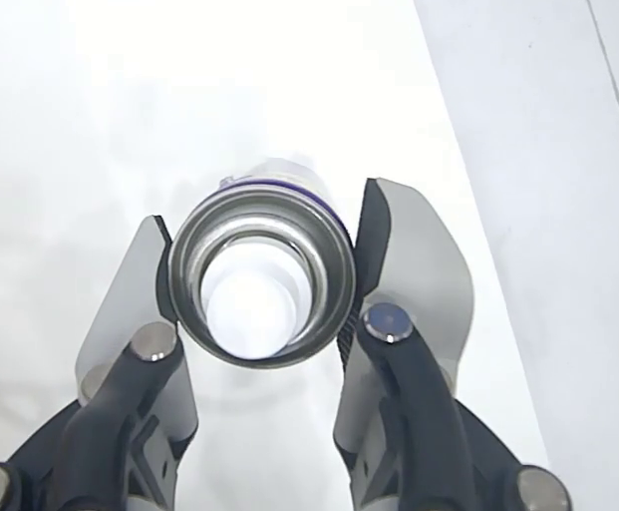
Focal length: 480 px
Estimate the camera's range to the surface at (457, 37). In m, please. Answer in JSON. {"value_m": 0.818}
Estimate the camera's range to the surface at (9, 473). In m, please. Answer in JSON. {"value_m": 0.071}
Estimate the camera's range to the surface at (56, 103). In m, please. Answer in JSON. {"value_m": 0.214}
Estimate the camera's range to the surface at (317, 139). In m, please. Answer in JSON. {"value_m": 0.222}
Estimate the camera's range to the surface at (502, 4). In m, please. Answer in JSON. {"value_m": 0.798}
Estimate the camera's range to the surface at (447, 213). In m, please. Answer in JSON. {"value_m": 0.229}
